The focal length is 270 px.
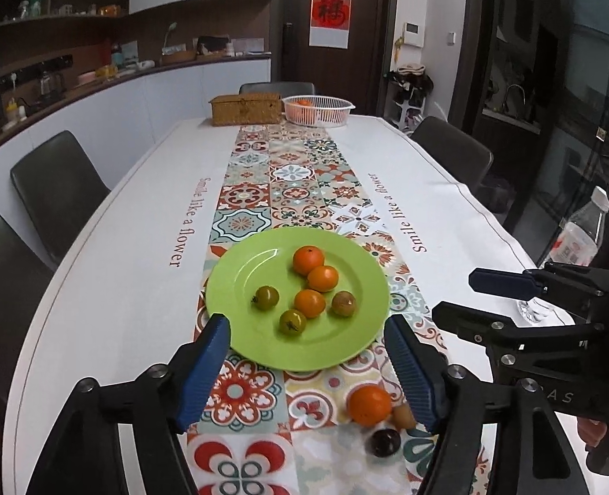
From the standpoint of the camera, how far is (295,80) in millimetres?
2002

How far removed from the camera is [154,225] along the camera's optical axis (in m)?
0.431

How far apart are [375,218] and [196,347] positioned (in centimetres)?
42.2

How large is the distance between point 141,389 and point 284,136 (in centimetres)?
82.0

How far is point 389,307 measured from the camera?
32.3 centimetres

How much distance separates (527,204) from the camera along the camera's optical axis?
3.640 ft

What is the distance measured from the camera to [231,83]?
1557 mm

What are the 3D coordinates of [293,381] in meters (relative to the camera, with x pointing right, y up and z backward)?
(-0.011, -0.135, -0.248)

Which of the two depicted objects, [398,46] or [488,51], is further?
[398,46]

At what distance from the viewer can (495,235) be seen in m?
0.459

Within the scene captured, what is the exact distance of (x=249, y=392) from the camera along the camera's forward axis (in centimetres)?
23.6

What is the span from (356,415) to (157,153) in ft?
2.686

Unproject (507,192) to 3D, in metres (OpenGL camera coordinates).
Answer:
(1.724, 0.465, -1.793)

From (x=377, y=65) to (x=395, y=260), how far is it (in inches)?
88.91

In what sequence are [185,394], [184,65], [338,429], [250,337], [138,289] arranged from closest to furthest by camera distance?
1. [185,394]
2. [338,429]
3. [250,337]
4. [138,289]
5. [184,65]

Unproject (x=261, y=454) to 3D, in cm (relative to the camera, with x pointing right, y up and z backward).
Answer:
(-3.9, -18.6, -18.9)

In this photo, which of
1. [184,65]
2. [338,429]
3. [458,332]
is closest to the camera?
[458,332]

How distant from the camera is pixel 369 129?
0.916m

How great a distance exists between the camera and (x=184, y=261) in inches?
14.55

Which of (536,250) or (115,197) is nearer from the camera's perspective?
(115,197)

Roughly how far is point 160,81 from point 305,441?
2063mm

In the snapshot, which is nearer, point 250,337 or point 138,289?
point 250,337

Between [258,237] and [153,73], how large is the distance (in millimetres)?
1834
